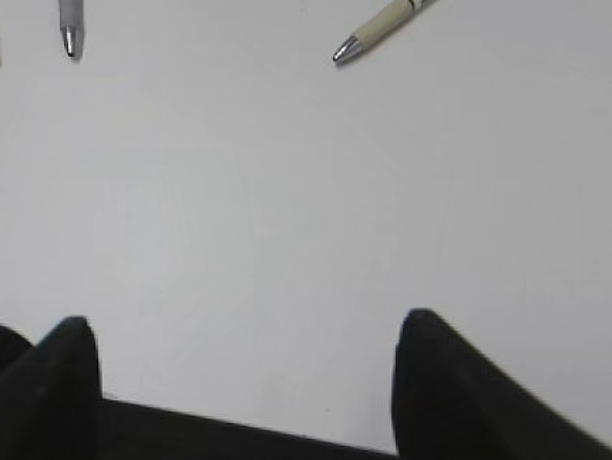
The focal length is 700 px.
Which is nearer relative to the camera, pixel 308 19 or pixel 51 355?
pixel 51 355

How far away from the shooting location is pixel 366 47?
1.243ft

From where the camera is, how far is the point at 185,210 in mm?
346

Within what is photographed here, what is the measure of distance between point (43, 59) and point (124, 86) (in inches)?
1.96

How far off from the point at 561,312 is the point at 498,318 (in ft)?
0.093

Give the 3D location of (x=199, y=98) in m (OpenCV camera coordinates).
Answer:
(-0.057, -0.070, 0.369)

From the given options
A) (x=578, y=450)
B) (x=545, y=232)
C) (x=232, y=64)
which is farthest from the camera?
(x=232, y=64)

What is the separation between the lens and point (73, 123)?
0.363m

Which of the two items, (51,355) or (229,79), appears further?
(229,79)

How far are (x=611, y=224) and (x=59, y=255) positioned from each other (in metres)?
0.267

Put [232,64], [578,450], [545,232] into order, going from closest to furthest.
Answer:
[578,450]
[545,232]
[232,64]

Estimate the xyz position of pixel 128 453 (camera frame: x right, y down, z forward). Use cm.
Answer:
(-25.3, 31.9, 99.1)

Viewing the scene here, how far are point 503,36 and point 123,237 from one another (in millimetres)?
229

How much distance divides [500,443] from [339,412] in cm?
23.7

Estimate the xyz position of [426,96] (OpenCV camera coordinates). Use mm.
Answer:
(63, -70, 372)

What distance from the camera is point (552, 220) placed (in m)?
0.347

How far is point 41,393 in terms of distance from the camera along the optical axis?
89mm

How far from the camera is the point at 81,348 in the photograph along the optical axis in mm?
105

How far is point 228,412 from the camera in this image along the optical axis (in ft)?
1.018

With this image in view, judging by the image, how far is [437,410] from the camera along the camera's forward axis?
10.1cm

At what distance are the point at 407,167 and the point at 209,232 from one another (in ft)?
0.344

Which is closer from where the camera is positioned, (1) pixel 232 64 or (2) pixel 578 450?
(2) pixel 578 450

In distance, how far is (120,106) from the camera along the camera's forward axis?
0.367 meters
